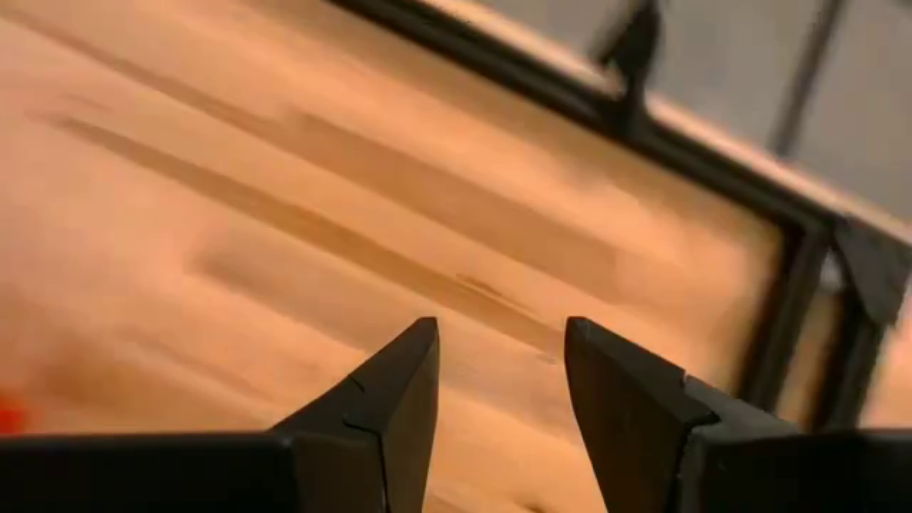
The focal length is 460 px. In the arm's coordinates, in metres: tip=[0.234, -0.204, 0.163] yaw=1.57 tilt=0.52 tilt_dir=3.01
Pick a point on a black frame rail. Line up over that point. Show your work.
Black frame rail: pixel (821, 230)
Where the gripper would land: (461, 330)
Offset right in the picture ≈ 0.233 m
Offset up in the picture ≈ 0.064 m
Picture right, in the arm's axes = (cos(yaw), sin(yaw)) = (cos(1.57), sin(1.57)) = (0.001, 1.000)
Picture up, in the arm's axes = (-sin(yaw), cos(yaw)) = (-1.000, 0.001)
Move = offset right × picture right + offset up × picture up = 0.233 × (0.001, 1.000) + 0.064 × (-1.000, 0.001) = (-0.064, 0.233) m
New position = tip + move = (0.234, -0.204) + (-0.064, 0.233) = (0.170, 0.029) m
Length of the move = √((-0.064)² + 0.233²) = 0.242 m
Lined up already (within 0.02 m)? 0.242 ≥ 0.02, so no
